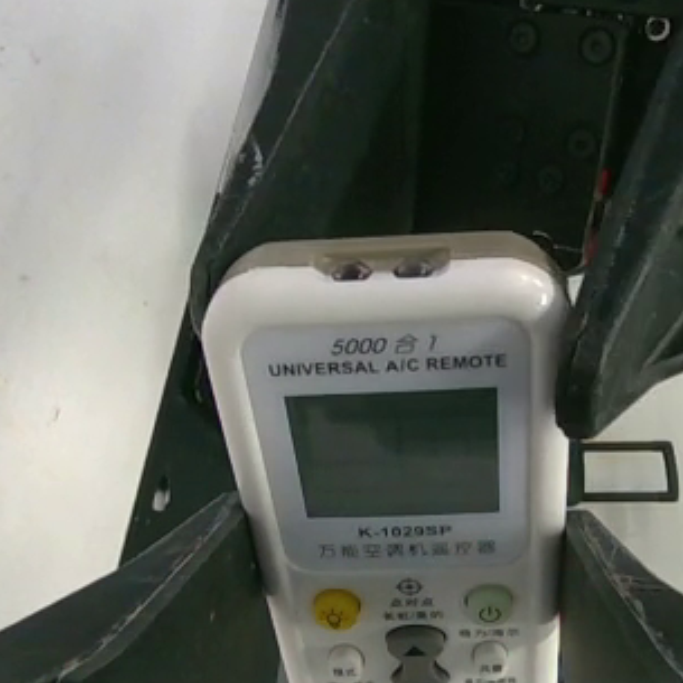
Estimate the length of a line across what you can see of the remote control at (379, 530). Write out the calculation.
Actual span ≈ 4.7 cm
Edge pixels: (254, 534), (563, 526)
Span in pixels = √((563 - 254)² + (534 - 526)²) = 309 px
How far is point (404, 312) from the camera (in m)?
0.114
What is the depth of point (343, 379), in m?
0.118
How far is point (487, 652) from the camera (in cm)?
14.8
